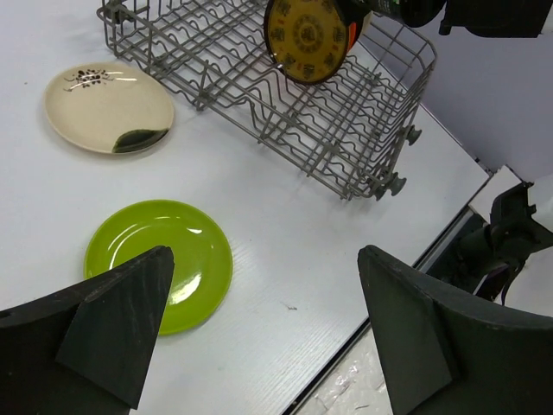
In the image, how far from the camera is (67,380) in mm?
77

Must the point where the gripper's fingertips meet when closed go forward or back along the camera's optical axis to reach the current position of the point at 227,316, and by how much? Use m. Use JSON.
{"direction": "forward", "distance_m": 0.222}

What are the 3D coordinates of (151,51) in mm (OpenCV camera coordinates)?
(-195, -247, 514)

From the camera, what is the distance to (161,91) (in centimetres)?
47.5

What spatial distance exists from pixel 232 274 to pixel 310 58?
0.368 meters

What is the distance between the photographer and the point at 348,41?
50.1cm

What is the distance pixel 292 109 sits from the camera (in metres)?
0.554

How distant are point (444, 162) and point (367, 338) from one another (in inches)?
15.49

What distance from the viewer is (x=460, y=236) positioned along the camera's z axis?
0.552 m

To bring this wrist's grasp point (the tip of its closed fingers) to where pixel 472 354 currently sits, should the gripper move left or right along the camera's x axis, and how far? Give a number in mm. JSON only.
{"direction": "right", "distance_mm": 43}

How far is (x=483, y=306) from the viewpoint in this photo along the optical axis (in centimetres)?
7.9

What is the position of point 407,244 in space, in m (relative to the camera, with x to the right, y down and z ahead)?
(0.195, 0.048, 0.512)

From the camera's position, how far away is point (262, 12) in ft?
2.163

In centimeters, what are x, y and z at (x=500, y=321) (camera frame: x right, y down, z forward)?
(4.2, 2.0, 6.3)

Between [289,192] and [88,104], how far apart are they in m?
0.286

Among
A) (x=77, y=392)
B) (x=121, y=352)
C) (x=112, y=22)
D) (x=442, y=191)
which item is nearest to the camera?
(x=77, y=392)

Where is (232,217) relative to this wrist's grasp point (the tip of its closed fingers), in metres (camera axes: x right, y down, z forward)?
(-0.053, -0.010, 0.281)

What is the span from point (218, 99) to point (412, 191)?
351mm

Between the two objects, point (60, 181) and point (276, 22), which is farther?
point (276, 22)

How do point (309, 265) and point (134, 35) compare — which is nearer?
point (309, 265)

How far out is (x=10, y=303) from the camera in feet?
1.014

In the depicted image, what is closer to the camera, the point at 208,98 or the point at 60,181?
the point at 60,181

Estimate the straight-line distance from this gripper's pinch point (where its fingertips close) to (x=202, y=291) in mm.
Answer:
244

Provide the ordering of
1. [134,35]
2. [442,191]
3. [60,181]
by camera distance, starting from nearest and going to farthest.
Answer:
[60,181], [134,35], [442,191]

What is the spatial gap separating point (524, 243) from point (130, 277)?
483mm

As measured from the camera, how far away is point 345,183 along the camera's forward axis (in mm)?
525

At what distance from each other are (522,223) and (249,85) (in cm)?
43.9
